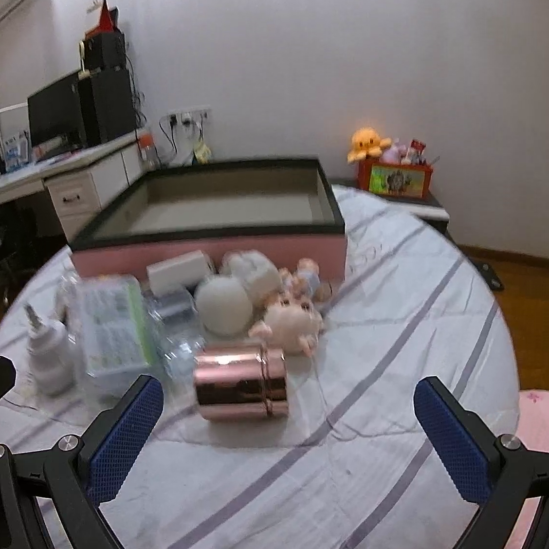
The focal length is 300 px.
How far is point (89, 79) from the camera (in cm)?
84.0
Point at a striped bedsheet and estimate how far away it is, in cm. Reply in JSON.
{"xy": [379, 349], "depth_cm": 21.3}
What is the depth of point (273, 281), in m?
0.23
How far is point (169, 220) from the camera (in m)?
0.38
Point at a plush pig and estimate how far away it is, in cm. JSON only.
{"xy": [293, 322], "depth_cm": 20.5}
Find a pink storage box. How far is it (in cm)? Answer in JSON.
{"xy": [214, 218], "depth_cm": 38.2}
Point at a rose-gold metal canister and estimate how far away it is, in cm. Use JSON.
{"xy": [241, 381], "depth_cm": 15.7}
